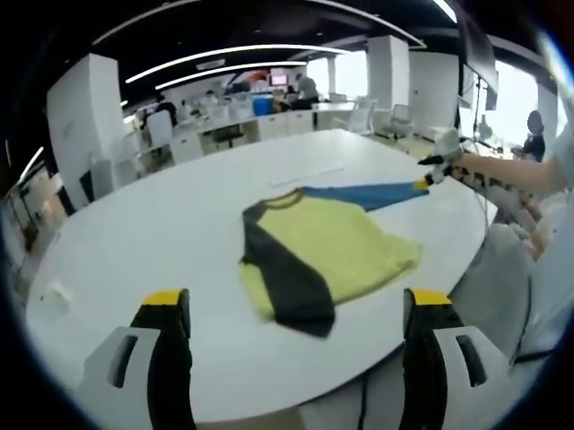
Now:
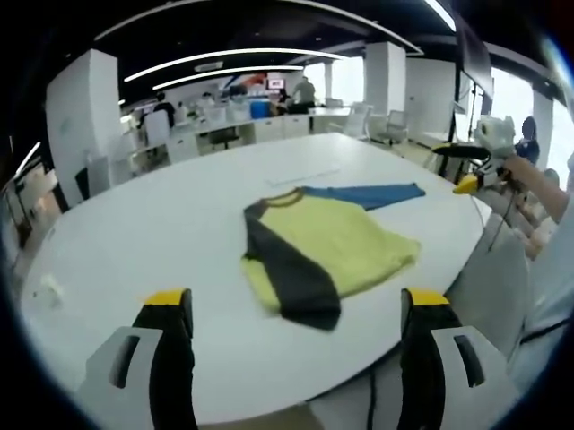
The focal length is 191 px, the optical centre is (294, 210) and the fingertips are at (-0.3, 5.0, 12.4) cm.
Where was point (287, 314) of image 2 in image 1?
[282, 321]
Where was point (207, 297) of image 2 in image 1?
[205, 301]
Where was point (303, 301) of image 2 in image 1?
[297, 307]
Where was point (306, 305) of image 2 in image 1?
[300, 312]
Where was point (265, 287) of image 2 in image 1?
[260, 292]
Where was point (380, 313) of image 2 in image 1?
[377, 318]
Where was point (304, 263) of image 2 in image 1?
[300, 269]
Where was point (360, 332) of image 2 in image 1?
[355, 339]
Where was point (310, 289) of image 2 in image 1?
[305, 296]
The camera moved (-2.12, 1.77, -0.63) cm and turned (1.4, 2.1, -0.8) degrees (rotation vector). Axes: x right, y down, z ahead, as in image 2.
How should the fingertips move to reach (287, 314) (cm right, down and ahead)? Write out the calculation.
Same point in image 1: (282, 321)
Lens distortion: too large to triangulate
Estimated depth ≈ 27.5 cm
Right of the camera ≈ -1.2 cm
Down from the camera ≈ 16.8 cm
From the fingertips = (right, down, depth) − fingertips = (-1.2, 16.8, 27.5) − (-0.3, 5.0, 12.4) = (-0.9, 11.8, 15.1) cm
If I closed now, would that point be between the fingertips? no
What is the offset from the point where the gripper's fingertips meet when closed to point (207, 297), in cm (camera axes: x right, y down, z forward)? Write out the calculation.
Same point in image 1: (205, 301)
Lens distortion: too large to triangulate
Estimated depth ≈ 29.5 cm
Right of the camera ≈ -15.9 cm
Down from the camera ≈ 15.8 cm
From the fingertips = (right, down, depth) − fingertips = (-15.9, 15.8, 29.5) − (-0.3, 5.0, 12.4) = (-15.6, 10.8, 17.1) cm
If I closed now, would that point be between the fingertips? no
